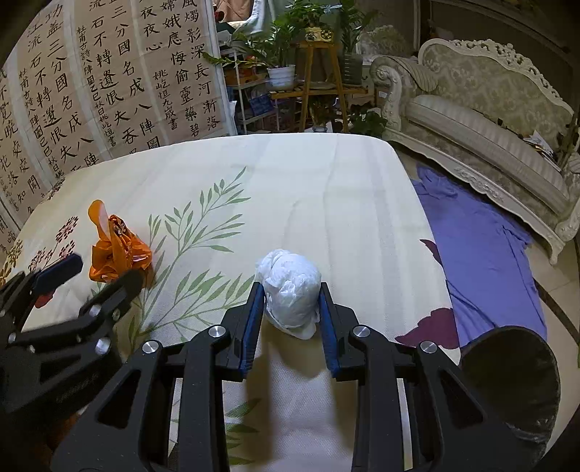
Give the pixel coordinates of a purple cloth. If something is missing from the image, reply absent. Answer: (479, 254)
Any white crumpled plastic ball in view? Yes or no? Answer: Yes
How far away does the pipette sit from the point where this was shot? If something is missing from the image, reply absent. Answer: absent
